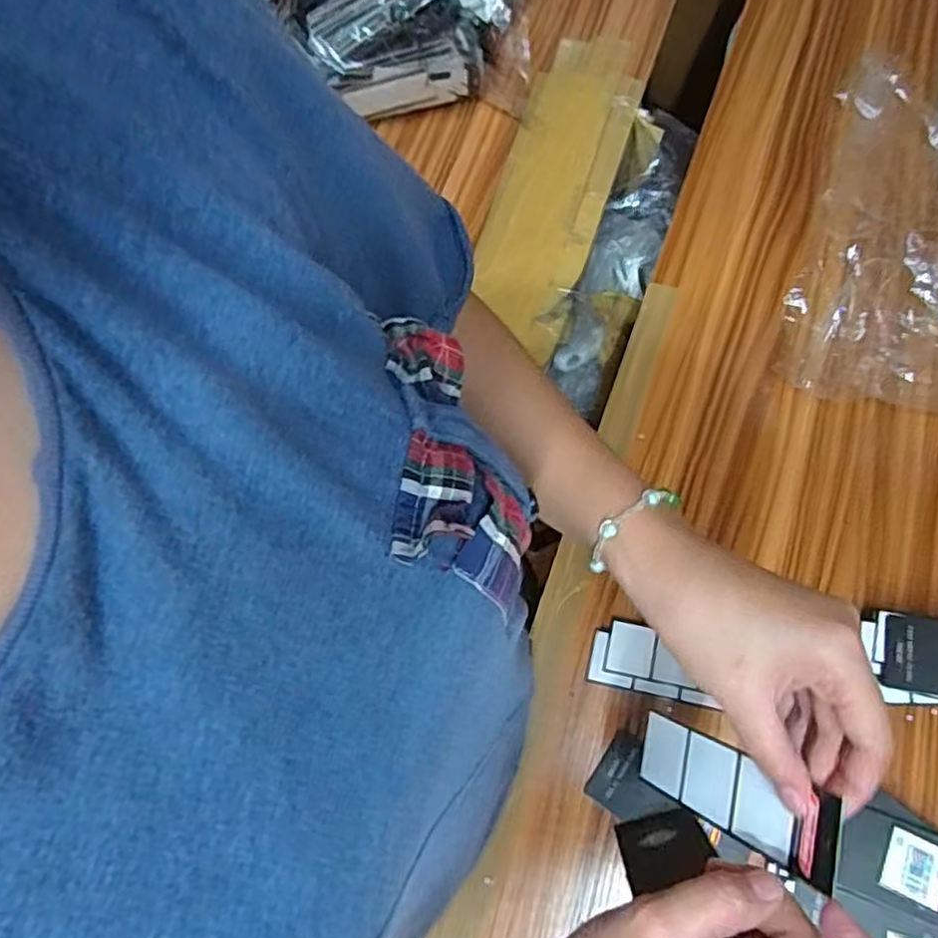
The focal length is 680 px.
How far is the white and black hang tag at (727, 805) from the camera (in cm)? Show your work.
Edges: (644, 735), (836, 853)
Real size ~ 10.4 cm
Size in pixels = sqrt((836 - 644)**2 + (853 - 735)**2) = 225 px
Distance from the camera = focal length * real size / size in pixels = 680 * 10.4 / 225 = 31.4 cm
